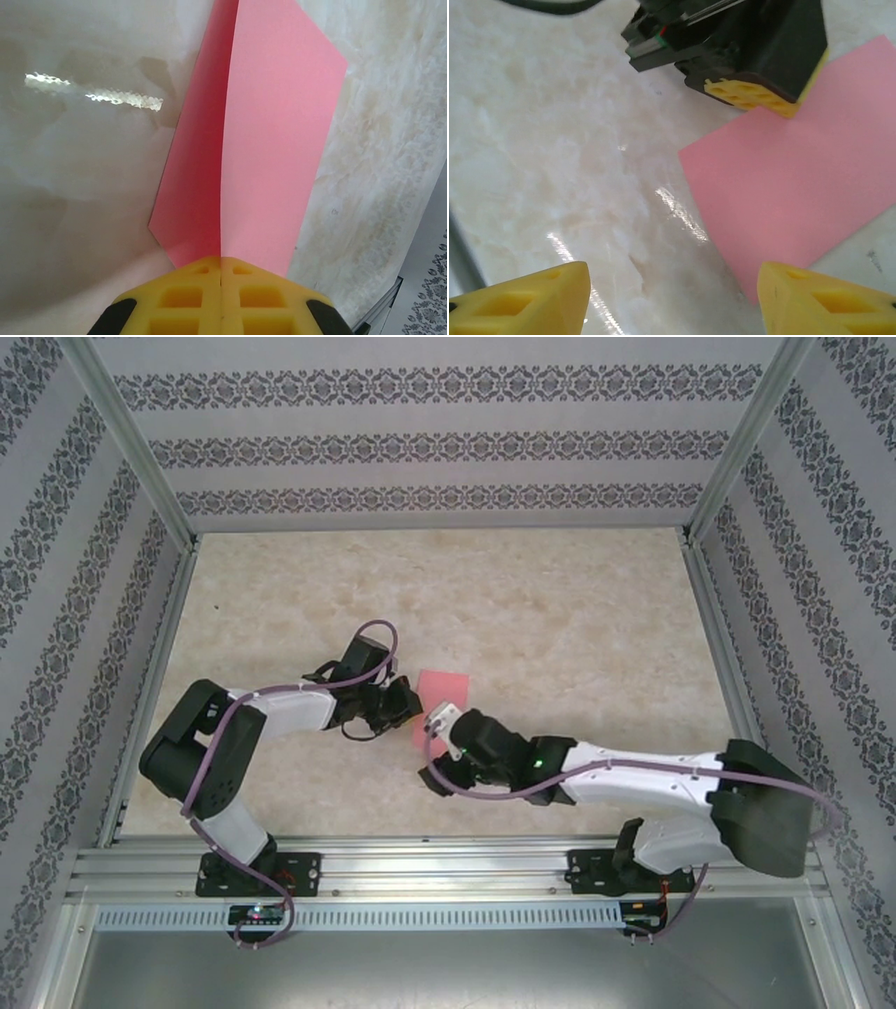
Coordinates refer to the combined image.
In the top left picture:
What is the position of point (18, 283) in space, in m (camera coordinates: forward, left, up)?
(0.074, 0.055, -0.031)

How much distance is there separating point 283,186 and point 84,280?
97 mm

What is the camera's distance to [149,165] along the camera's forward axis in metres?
0.090

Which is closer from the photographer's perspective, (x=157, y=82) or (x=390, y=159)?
(x=157, y=82)

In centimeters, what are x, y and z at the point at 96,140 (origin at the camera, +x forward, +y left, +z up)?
(7.6, 3.4, 0.8)

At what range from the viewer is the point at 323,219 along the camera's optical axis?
0.199m

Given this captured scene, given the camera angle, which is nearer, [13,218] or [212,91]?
[13,218]

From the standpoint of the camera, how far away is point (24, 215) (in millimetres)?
70

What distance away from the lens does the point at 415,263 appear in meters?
0.594

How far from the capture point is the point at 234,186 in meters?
0.116

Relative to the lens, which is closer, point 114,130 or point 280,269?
point 114,130

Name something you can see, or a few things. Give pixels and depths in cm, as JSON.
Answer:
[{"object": "paper", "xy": [272, 139], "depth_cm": 12.3}]

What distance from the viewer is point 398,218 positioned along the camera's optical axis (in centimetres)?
37.8

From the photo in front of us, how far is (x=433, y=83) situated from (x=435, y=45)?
50 millimetres

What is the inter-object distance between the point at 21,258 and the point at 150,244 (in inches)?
1.57

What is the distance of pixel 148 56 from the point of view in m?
0.078

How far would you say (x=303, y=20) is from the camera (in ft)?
0.378

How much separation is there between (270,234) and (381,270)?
0.365 metres
